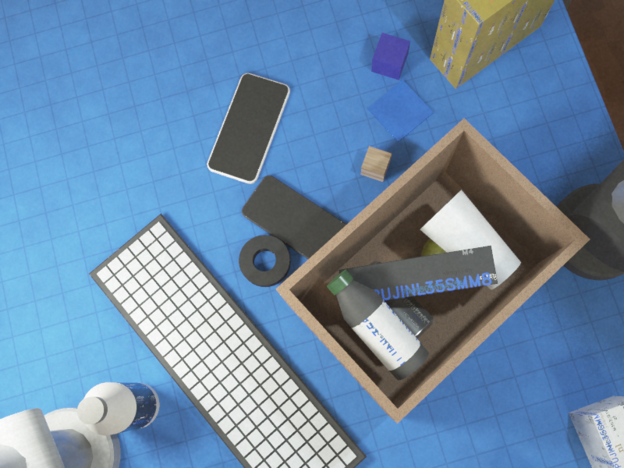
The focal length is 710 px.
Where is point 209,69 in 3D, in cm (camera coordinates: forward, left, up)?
(105.0, 15.3, 24.4)

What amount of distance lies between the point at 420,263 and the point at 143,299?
1.270ft

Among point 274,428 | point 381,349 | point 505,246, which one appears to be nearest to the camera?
point 381,349

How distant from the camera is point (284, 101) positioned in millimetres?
1025

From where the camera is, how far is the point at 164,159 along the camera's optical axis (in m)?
1.025

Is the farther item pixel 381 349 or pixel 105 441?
pixel 105 441

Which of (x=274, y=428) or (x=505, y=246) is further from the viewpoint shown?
(x=274, y=428)

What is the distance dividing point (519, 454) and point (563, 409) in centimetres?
8.3

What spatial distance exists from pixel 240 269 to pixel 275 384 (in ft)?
0.529

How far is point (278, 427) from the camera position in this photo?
3.033 feet

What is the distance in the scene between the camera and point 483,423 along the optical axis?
92.5 centimetres

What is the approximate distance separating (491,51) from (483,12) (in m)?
0.142

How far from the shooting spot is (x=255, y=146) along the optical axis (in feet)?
3.322

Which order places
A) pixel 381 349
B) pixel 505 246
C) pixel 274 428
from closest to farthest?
pixel 381 349 → pixel 505 246 → pixel 274 428

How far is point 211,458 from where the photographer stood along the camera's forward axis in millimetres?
935

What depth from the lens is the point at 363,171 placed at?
3.237 ft

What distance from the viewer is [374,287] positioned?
843 mm

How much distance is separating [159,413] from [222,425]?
9.2cm

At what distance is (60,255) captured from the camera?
3.291 ft

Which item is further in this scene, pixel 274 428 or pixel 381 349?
pixel 274 428

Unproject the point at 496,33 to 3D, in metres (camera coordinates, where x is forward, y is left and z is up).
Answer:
(0.919, -0.240, 0.260)

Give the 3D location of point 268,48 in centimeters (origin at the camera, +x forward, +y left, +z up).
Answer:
(105.2, 6.5, 27.6)

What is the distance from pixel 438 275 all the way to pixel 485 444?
0.258m
